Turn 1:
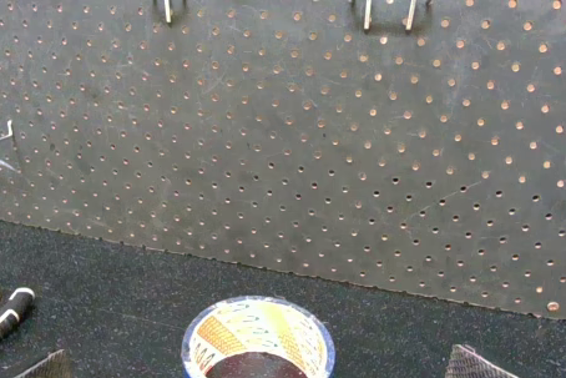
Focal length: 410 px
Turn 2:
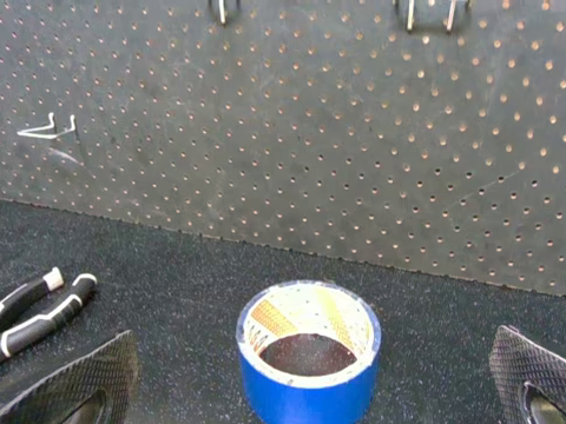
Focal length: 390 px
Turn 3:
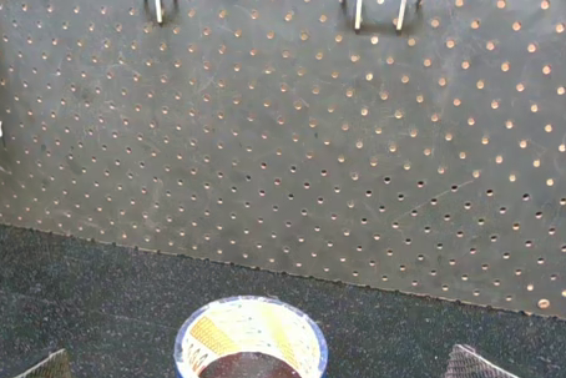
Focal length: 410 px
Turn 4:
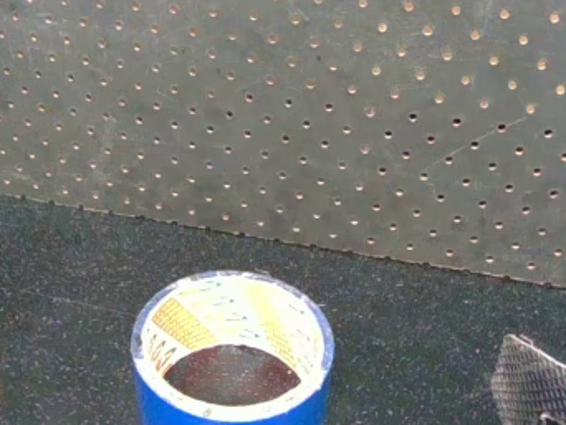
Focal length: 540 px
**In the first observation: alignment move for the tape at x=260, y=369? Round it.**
0.00 m to the left; 0.15 m down.

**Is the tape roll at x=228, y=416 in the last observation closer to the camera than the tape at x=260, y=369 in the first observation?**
Yes.

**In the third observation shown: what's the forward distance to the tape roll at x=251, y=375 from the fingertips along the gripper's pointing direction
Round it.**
About 0.13 m.

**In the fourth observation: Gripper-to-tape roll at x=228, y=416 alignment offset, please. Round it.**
0.01 m to the left; 0.10 m down.

